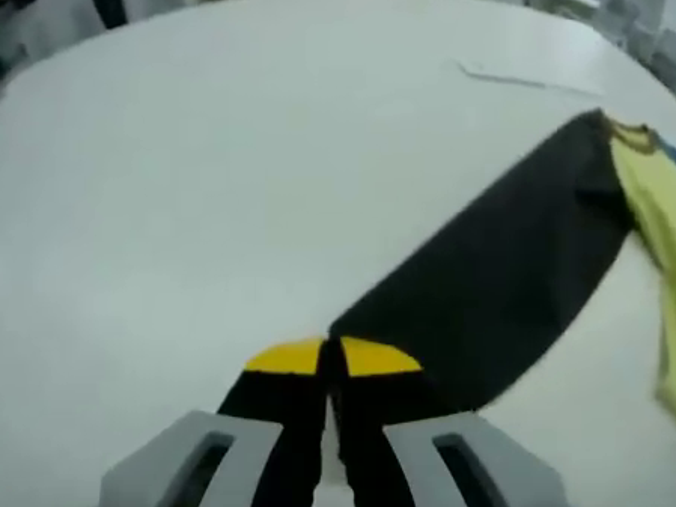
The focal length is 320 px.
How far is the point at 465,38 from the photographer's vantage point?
0.428 meters

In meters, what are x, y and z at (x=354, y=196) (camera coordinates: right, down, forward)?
(0.012, -0.041, 0.227)

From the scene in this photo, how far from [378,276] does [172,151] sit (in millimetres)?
225

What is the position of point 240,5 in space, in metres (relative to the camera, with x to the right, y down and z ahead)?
(-0.252, -0.625, 0.608)

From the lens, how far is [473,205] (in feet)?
0.706

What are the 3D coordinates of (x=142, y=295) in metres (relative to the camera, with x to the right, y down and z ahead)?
(-0.128, 0.033, 0.183)

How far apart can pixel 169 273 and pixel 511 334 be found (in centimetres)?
21.6

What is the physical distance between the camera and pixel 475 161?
247 millimetres

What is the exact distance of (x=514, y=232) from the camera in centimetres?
19.8

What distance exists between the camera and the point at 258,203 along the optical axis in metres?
0.225

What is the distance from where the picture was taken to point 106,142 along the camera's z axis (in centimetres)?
28.4

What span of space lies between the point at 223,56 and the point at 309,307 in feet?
1.377

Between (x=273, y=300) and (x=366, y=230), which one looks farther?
(x=366, y=230)

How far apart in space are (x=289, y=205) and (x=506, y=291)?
0.157 metres

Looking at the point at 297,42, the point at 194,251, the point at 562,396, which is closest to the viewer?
the point at 562,396

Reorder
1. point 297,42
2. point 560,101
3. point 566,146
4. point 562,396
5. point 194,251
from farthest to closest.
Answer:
point 297,42, point 560,101, point 566,146, point 194,251, point 562,396

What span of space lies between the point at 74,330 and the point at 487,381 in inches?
10.28

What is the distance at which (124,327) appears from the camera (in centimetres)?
16.9

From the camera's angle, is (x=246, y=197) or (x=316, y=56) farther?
(x=316, y=56)

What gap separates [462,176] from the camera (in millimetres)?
236

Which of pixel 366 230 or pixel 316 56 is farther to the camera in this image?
pixel 316 56

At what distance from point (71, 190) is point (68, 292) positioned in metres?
0.132

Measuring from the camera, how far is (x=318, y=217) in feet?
0.712
